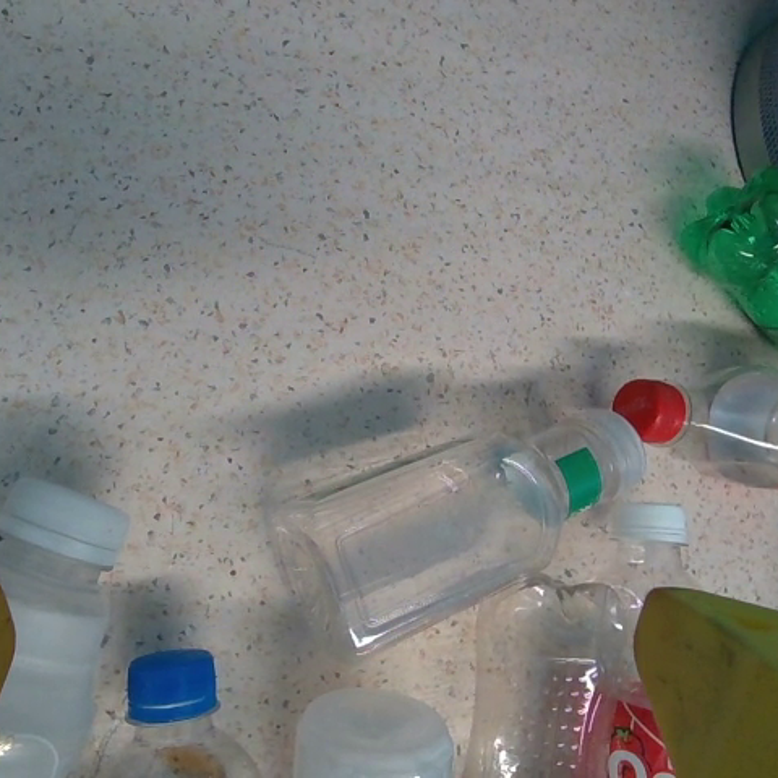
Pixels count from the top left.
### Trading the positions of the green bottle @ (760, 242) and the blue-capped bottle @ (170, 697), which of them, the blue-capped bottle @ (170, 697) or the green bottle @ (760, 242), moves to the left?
the green bottle

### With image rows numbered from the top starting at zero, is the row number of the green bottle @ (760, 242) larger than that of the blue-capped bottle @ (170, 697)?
no

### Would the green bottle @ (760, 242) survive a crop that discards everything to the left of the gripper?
yes

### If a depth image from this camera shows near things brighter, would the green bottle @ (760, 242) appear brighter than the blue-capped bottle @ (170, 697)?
no

